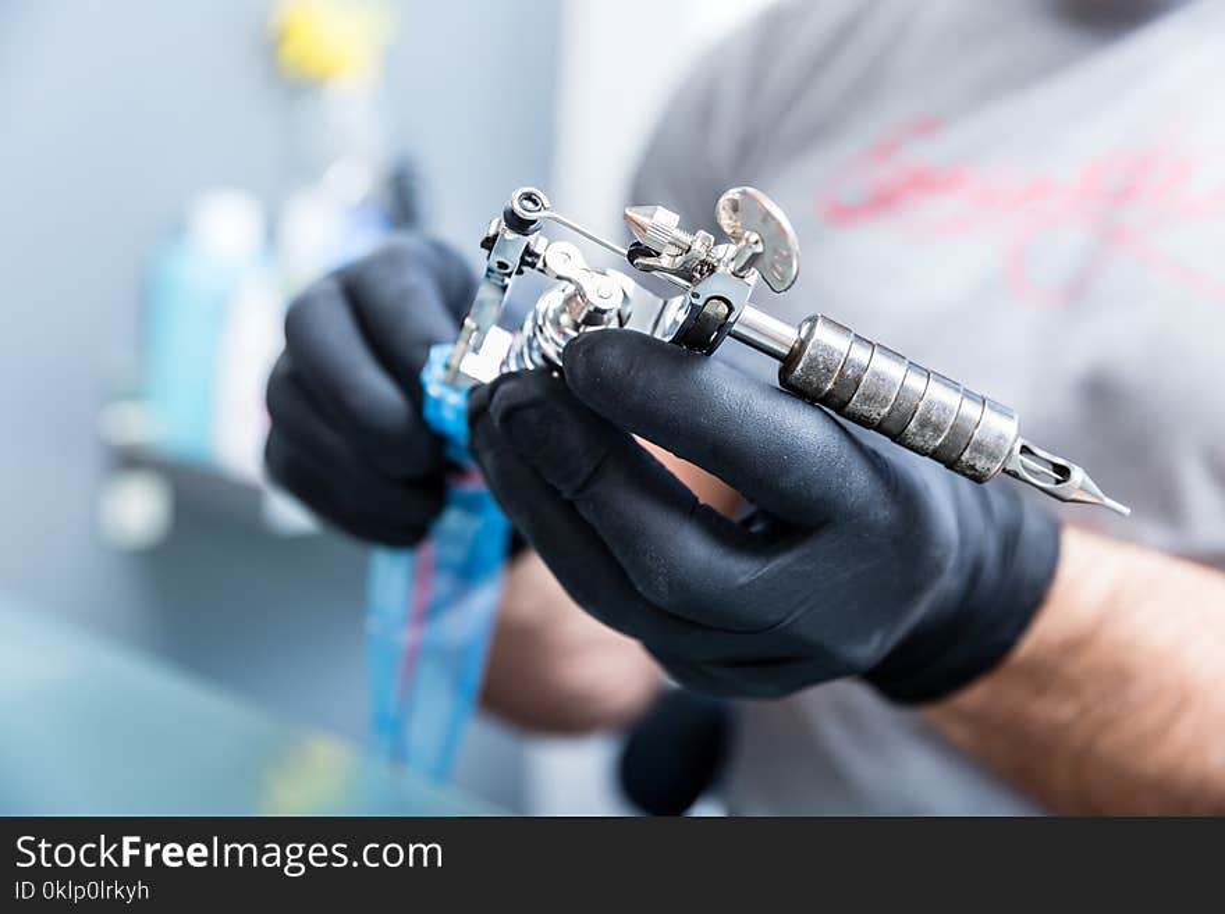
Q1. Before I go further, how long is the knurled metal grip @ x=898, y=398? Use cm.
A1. About 6.0 centimetres.

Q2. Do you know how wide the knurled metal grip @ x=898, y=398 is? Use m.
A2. About 0.019 metres.

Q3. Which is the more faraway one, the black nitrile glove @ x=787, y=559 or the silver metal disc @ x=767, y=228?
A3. The black nitrile glove.

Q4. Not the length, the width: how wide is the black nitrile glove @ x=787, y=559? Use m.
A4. About 0.087 metres.

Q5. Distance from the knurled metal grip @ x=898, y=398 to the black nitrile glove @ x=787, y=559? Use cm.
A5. About 7.4 centimetres.

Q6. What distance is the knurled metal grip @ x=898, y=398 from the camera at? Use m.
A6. About 0.401 metres.

